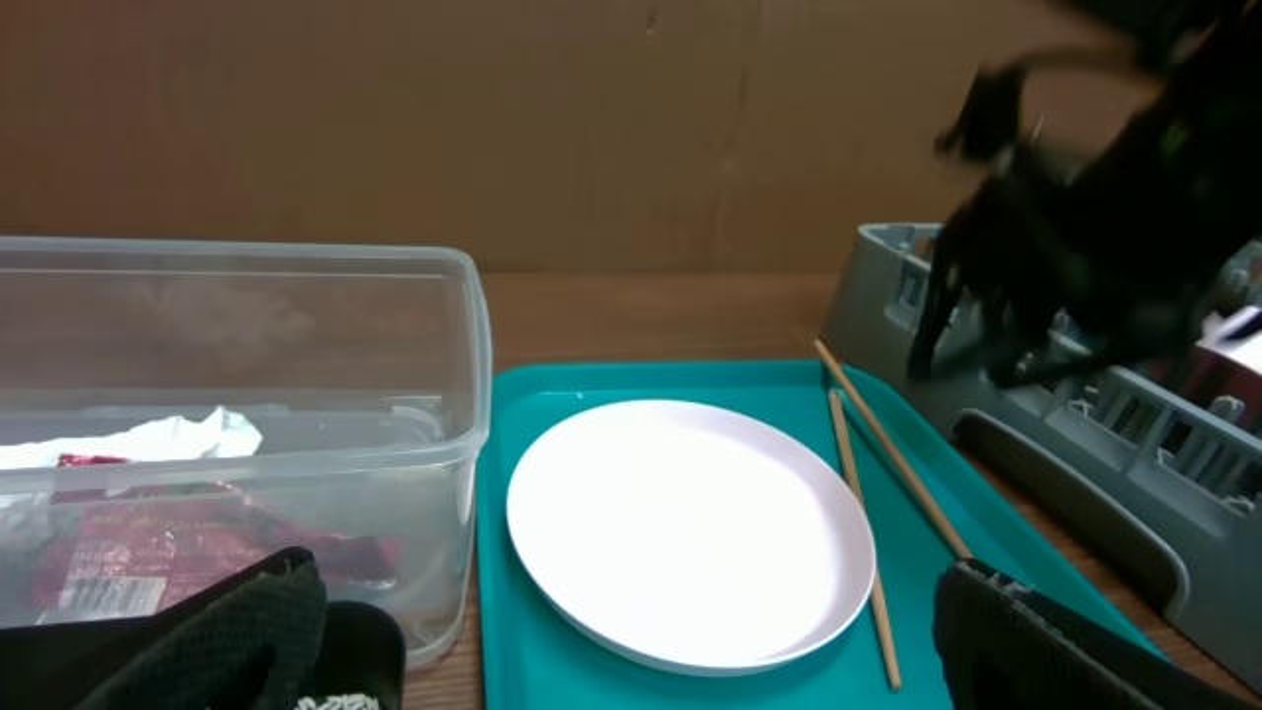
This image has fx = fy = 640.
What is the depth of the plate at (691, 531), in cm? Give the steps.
Real size ≈ 18.1 cm
Edges: (510, 478), (866, 597)
Apparent size = √((866 − 510)² + (597 − 478)²) = 375 px
Distance = focal length × real size ÷ apparent size = 640 × 18.1 ÷ 375 = 30.9 cm
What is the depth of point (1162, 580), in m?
0.339
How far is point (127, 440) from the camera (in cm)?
28.8
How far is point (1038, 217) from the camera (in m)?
0.248
